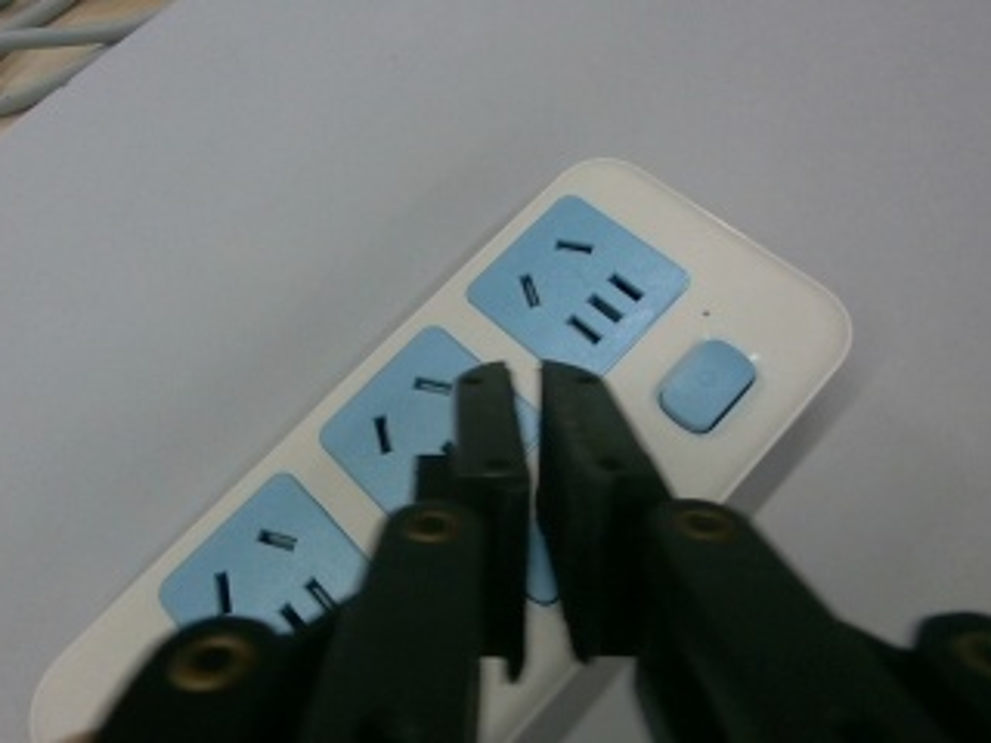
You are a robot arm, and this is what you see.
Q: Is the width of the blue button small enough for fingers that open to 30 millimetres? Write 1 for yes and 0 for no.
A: 1
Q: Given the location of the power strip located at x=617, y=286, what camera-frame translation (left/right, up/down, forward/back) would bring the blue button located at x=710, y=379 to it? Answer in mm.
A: 15 left / 19 up / 11 forward
